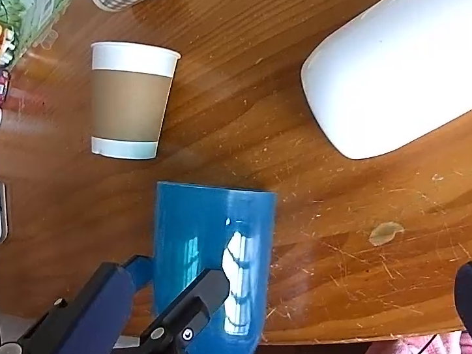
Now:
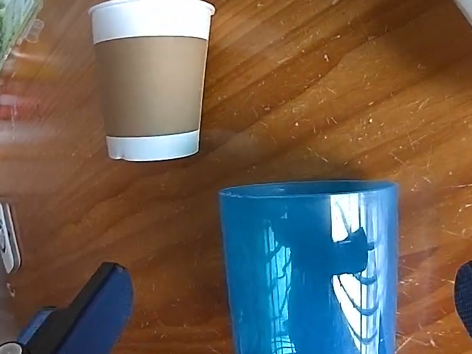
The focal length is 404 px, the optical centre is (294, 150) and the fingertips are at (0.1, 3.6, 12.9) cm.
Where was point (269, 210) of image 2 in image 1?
[189, 203]
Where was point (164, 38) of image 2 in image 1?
[141, 74]
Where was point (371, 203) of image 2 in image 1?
[254, 206]
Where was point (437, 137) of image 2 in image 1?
[304, 165]
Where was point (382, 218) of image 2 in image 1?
[260, 218]
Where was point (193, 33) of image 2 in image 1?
[162, 73]
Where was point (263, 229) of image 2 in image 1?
[184, 217]
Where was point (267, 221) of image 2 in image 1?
[187, 211]
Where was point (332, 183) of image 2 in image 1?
[234, 189]
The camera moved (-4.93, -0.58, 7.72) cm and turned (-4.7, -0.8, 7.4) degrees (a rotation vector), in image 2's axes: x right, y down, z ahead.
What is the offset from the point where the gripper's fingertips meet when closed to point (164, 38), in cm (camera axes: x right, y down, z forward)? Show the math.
Same point in image 1: (141, 74)
Lens distortion: too large to triangulate
Estimated depth ≈ 18.4 cm
Right of the camera ≈ -6.3 cm
Down from the camera ≈ -5.5 cm
Offset = (right, down, depth) − fingertips = (-6.3, -5.5, 18.4) − (0.1, 3.6, 12.9) = (-6.4, -9.1, 5.5) cm
Is that point where the fingertips would close? no
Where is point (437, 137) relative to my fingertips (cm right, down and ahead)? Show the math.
Same point in image 1: (304, 165)
Lens distortion: small
With the camera's turn undone = (304, 165) rotated by (4.7, 0.8, -7.4) degrees = (309, 130)
Disparity in x = 309 − 437 = -128 px
Pixels from centre = 309 − 294 = 15 px
Depth = (focal length × move right − pixels from centre × move ahead) / disparity = (404 × (-4.93) − 15 × 7.72) / (-128) = (-1991.72 − 115.8) / (-128) = -2107.52 / (-128) = 16.5 cm
Right of the camera ≈ 6.1 cm
Down from the camera ≈ -0.6 cm
Offset = (right, down, depth) − fingertips = (6.1, -0.6, 16.5) − (0.1, 3.6, 12.9) = (6.0, -4.2, 3.6) cm
Is that point where the fingertips would close? no
